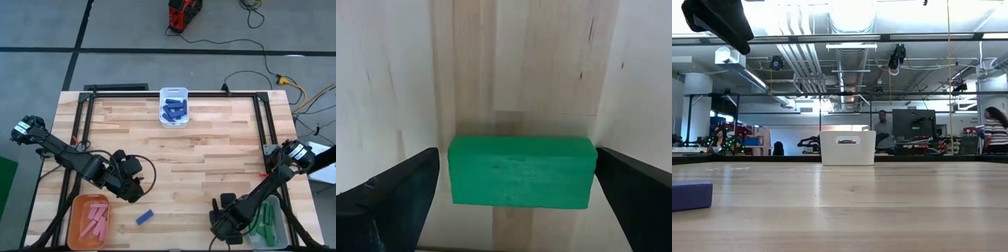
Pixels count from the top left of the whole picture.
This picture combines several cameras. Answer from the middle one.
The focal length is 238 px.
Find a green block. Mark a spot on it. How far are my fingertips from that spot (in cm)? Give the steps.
Where the fingertips would meet: at (523, 159), depth ≈ 10.9 cm
Green block: at (520, 171), depth ≈ 9.3 cm
Forward = object depth − fingertip depth = 9.3 − 10.9 = -1.6 cm
Right of the fingertips ≈ -0.3 cm
Down from the fingertips ≈ 0.2 cm
Total distance = √(forward² + right² + down²) = √((-1.6)² + (-0.3)² + 0.2²) = 1.6 cm
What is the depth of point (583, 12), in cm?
8.3
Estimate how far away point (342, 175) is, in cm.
12.0
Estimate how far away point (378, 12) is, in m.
0.088
